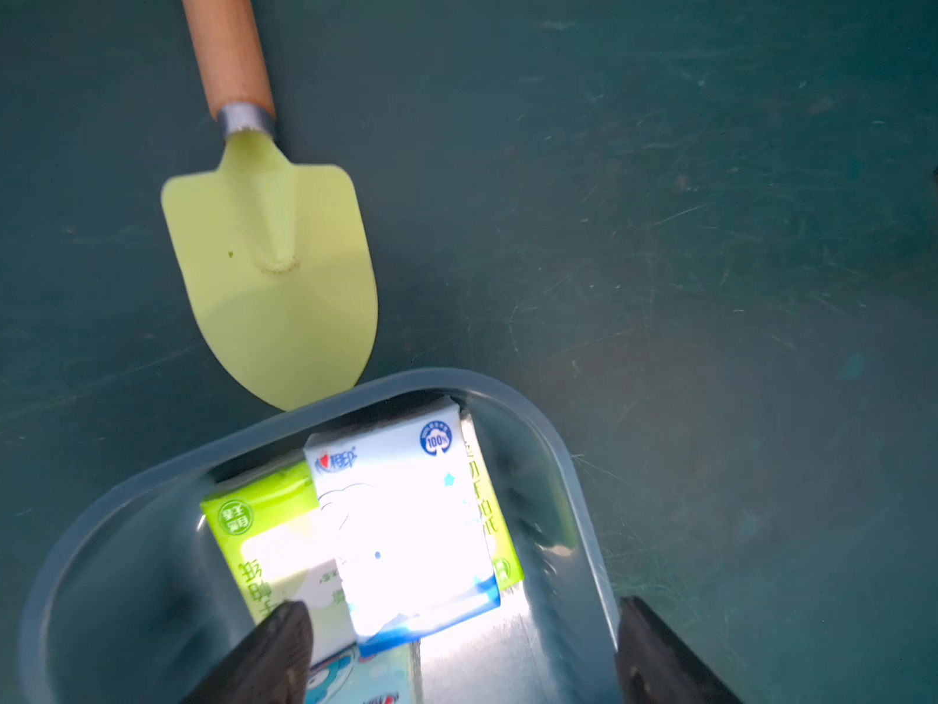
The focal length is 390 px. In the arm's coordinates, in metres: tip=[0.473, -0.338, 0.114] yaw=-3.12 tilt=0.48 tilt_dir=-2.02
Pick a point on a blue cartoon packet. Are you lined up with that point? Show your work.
Blue cartoon packet: at (399, 514)
Where the gripper would land: (437, 529)
Offset right in the picture ≈ -0.013 m
Offset up in the picture ≈ 0.005 m
Picture right, in the arm's axes = (cos(yaw), sin(yaw)) = (cos(-3.12), sin(-3.12)) = (-1.000, -0.022)
Picture up, in the arm's axes = (-sin(yaw), cos(yaw)) = (0.022, -1.000)
Move = offset right × picture right + offset up × picture up = -0.013 × (-1.000, -0.022) + 0.005 × (0.022, -1.000) = (0.013, -0.005) m
Target = tip + move = (0.473, -0.338) + (0.013, -0.005) = (0.486, -0.343) m
Distance to move = √(0.013² + (-0.005)²) = 0.014 m
Lined up (within 0.02 m)? 0.014 < 0.02, so yes
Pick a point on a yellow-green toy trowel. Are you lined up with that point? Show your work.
Yellow-green toy trowel: at (262, 218)
Where the gripper would land: (437, 529)
Offset right in the picture ≈ -0.062 m
Offset up in the picture ≈ 0.104 m
Picture right, in the arm's axes = (cos(yaw), sin(yaw)) = (cos(-3.12), sin(-3.12)) = (-1.000, -0.022)
Picture up, in the arm's axes = (-sin(yaw), cos(yaw)) = (0.022, -1.000)
Move = offset right × picture right + offset up × picture up = -0.062 × (-1.000, -0.022) + 0.104 × (0.022, -1.000) = (0.064, -0.103) m
Target = tip + move = (0.473, -0.338) + (0.064, -0.103) = (0.537, -0.441) m
Distance to move = √(0.064² + (-0.103)²) = 0.121 m
Lined up (within 0.02 m)? 0.121 ≥ 0.02, so no
